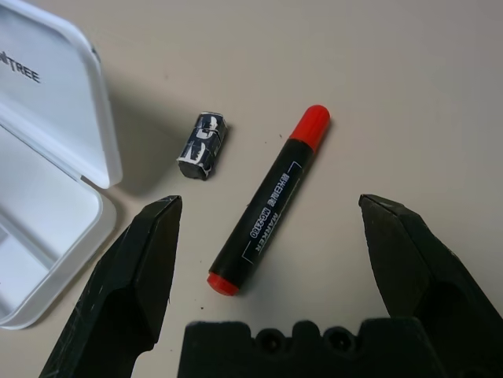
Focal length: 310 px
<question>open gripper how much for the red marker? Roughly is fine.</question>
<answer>Edge to edge, the red marker spans 19 millimeters.</answer>
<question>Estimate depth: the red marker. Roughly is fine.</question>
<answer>The camera sees the red marker at a depth of 166 millimeters.</answer>
